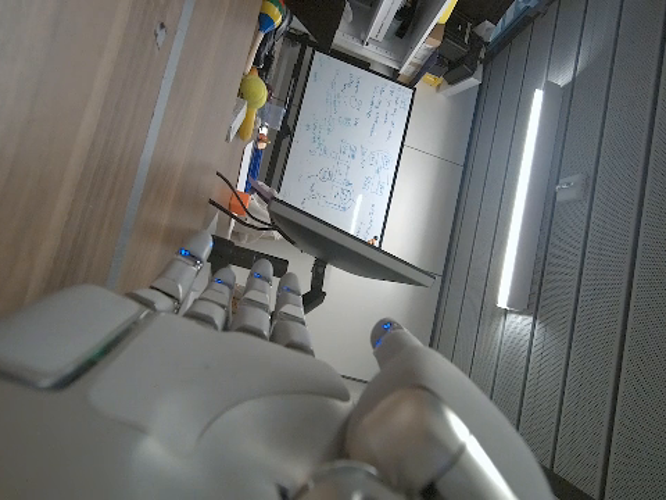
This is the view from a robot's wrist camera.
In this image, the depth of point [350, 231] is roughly 207.2 centimetres.
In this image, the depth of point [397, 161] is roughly 218.9 centimetres.
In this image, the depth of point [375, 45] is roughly 233.3 centimetres.
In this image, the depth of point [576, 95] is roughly 178.1 centimetres.
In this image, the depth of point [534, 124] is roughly 182.9 centimetres.
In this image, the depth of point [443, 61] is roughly 237.2 centimetres.
